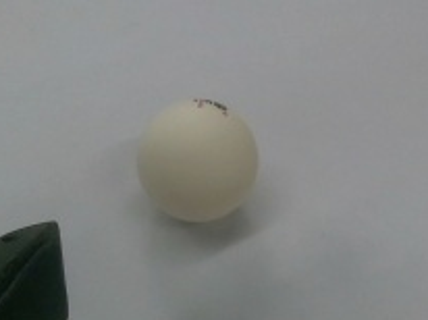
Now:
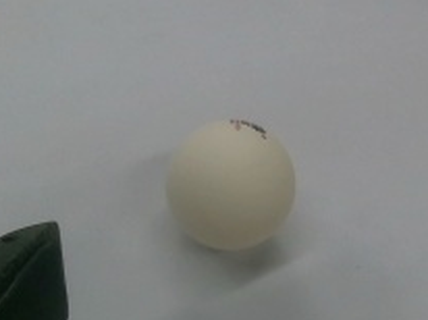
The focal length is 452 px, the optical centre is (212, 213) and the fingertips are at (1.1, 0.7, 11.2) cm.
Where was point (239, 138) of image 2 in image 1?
[203, 115]
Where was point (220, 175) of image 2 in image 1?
[186, 152]
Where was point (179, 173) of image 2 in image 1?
[148, 152]
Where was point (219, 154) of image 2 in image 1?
[183, 132]
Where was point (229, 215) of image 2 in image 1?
[196, 191]
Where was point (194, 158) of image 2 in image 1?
[161, 138]
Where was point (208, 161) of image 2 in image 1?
[174, 139]
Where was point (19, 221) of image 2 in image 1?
[11, 213]
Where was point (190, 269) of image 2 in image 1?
[174, 256]
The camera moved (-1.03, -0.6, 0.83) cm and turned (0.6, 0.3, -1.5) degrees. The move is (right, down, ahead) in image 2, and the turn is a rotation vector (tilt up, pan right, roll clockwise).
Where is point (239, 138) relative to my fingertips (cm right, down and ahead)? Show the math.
In image 1: (203, 115)
Lens distortion: small
With the camera's turn undone = (203, 115) rotated by (-0.6, -0.3, 1.5) degrees = (203, 120)
Shift in x = 203 - 239 = -36 px
Pixels from centre = 203 - 212 = -9 px
Depth = (focal length * move right - pixels from centre * move ahead) / shift = (452 * (-1.03) - (-9) * 0.83) / (-36) = (-465.56 - (-7.47)) / (-36) = -458.09 / (-36) = 12.7 cm
Right of the camera = (x - centre x) * depth / focal length = (239 - 212) * 12.7 / 452 = 0.8 cm
Down from the camera = (y - centre y) * depth / focal length = (138 - 213) * 12.7 / 452 = -2.1 cm
From the fingertips = (right, down, depth) - fingertips = (0.8, -2.1, 12.7) - (1.1, 0.7, 11.2) = (-0.3, -2.8, 1.5) cm
Between the fingers? no
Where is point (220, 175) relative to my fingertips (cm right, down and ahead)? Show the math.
In image 1: (186, 152)
Lens distortion: small
With the camera's turn undone = (186, 152) rotated by (-0.6, -0.3, 1.5) degrees = (185, 156)
Shift in x = 185 - 220 = -35 px
Pixels from centre = 185 - 212 = -27 px
Depth = (focal length * move right - pixels from centre * move ahead) / shift = (452 * (-1.03) - (-27) * 0.83) / (-35) = (-465.56 - (-22.41)) / (-35) = -443.15 / (-35) = 12.7 cm
Right of the camera = (x - centre x) * depth / focal length = (220 - 212) * 12.7 / 452 = 0.2 cm
Down from the camera = (y - centre y) * depth / focal length = (175 - 213) * 12.7 / 452 = -1.1 cm
From the fingertips = (right, down, depth) - fingertips = (0.2, -1.1, 12.7) - (1.1, 0.7, 11.2) = (-0.9, -1.8, 1.5) cm
Between the fingers? no
